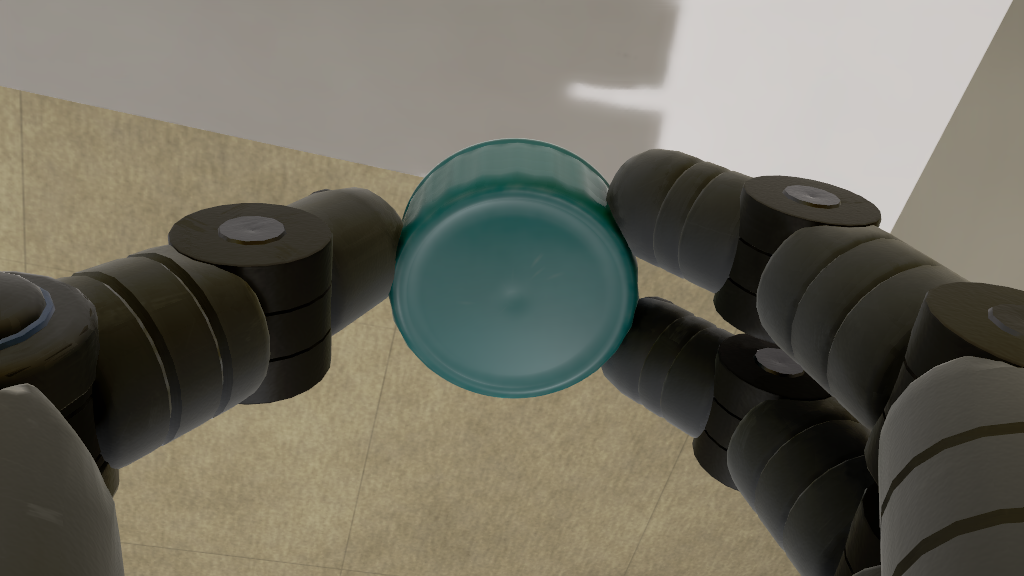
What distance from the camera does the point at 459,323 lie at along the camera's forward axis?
5.86 inches

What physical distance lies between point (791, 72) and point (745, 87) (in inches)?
0.58

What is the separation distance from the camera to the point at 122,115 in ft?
3.218

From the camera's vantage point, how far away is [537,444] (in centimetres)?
128.1

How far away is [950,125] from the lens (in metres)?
0.673

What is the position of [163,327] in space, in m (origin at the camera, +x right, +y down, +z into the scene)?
(-0.045, 0.005, 0.102)

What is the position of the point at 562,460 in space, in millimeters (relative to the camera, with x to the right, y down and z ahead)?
(83, 282, 1301)

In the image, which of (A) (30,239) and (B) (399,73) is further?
(A) (30,239)

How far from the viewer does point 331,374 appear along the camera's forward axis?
118.8 cm

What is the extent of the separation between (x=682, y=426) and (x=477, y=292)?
0.148 ft

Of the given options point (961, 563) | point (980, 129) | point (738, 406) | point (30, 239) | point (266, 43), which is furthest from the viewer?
point (30, 239)

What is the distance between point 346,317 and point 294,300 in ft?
0.054

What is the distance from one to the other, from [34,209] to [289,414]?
17.57 inches

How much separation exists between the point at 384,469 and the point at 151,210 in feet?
1.749

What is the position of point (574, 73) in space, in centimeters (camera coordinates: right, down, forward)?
(1.9, -6.6, 24.4)

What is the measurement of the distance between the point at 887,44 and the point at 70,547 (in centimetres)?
25.5

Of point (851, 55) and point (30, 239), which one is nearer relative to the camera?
point (851, 55)

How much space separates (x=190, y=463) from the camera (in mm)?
1249

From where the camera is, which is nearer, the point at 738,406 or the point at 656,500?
the point at 738,406

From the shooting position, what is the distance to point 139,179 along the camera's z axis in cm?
102.2

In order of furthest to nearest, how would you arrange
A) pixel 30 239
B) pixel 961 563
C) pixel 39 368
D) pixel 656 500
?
1. pixel 656 500
2. pixel 30 239
3. pixel 39 368
4. pixel 961 563

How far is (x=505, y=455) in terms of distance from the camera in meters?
1.288

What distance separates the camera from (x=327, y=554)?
4.479 ft
